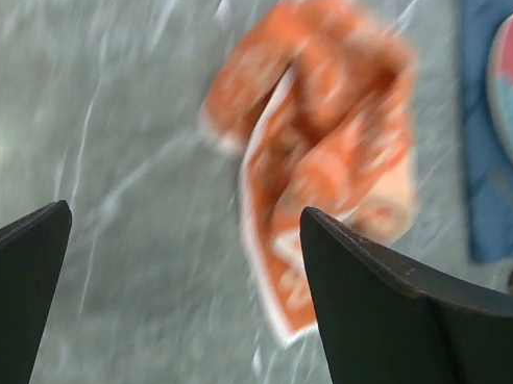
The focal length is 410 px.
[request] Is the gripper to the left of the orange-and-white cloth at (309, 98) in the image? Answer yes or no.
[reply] Yes.
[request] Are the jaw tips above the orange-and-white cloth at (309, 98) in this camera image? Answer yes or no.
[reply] No.
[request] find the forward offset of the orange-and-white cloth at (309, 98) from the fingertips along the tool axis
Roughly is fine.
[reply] ~13 cm.
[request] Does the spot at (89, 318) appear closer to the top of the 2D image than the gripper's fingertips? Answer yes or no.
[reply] No.
